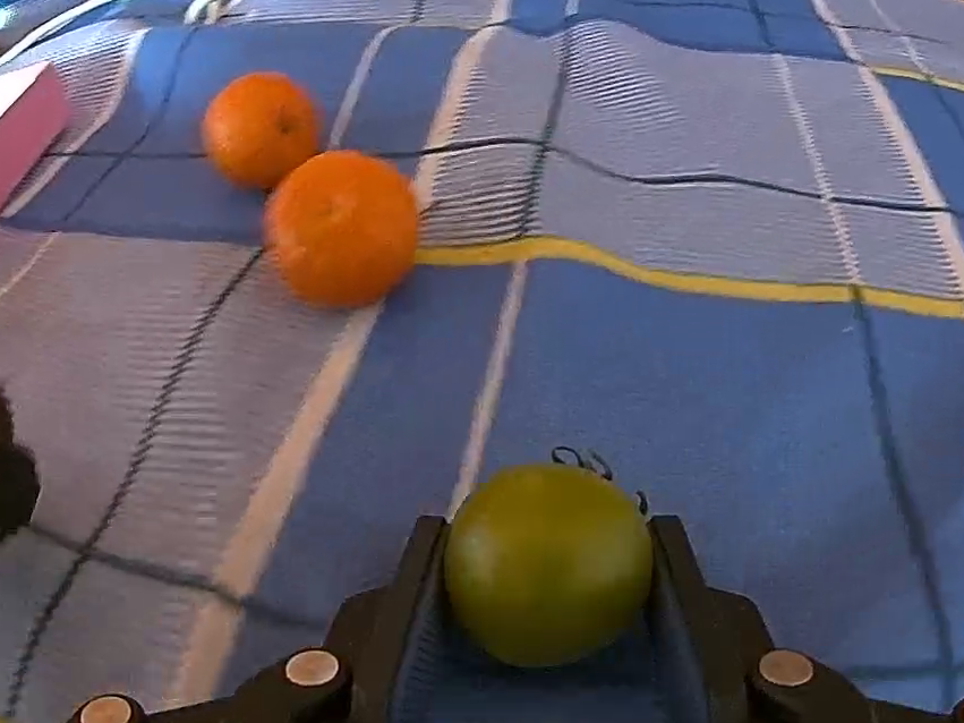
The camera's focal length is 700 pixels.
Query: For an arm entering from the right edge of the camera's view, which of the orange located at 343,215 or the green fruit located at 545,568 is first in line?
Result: the green fruit
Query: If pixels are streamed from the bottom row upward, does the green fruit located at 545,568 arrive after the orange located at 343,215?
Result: no
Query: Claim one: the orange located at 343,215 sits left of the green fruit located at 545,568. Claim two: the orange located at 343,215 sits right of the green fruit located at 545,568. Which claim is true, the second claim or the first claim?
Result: the first claim
